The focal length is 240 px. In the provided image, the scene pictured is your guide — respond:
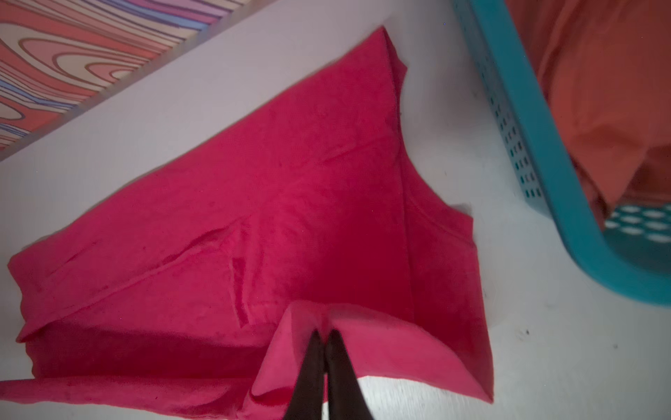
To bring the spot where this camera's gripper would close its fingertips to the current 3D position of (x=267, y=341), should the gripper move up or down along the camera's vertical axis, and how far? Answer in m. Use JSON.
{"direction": "down", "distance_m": 0.088}

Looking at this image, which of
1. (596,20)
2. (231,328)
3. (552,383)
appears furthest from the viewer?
(231,328)

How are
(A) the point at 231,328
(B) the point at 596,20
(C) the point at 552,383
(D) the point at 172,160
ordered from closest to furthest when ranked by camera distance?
1. (B) the point at 596,20
2. (C) the point at 552,383
3. (A) the point at 231,328
4. (D) the point at 172,160

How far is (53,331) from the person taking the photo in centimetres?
37.9

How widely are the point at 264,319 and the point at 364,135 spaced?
215 millimetres

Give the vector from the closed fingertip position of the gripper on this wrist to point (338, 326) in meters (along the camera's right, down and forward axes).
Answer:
(0.007, -0.002, 0.009)

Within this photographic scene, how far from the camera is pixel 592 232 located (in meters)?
0.103

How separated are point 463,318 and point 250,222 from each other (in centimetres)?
22.9

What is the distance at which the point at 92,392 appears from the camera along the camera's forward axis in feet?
1.067

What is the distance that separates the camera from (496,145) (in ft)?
0.669

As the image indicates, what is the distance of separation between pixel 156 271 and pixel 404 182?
0.323 metres

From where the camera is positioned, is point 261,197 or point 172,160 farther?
point 172,160

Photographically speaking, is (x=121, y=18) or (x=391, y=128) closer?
(x=391, y=128)

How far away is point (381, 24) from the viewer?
0.783ft

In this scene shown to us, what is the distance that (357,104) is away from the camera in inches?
9.40

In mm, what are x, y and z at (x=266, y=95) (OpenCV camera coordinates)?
(-67, -124, 277)

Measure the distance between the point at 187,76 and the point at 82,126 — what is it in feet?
0.711

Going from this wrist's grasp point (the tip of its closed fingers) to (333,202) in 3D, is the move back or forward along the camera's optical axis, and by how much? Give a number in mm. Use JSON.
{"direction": "forward", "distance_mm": 152}

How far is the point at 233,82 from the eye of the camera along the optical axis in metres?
0.291

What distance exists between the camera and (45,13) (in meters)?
0.276

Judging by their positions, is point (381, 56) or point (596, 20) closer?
point (596, 20)

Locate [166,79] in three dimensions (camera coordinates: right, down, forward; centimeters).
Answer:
(-21.6, -16.5, 32.3)

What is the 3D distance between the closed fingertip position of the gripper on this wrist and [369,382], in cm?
17.8

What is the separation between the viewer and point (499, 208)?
7.94 inches

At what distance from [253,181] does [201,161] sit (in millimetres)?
79

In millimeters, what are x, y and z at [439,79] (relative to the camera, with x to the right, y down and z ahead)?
(108, -113, 220)

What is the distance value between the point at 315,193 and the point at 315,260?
0.067 m
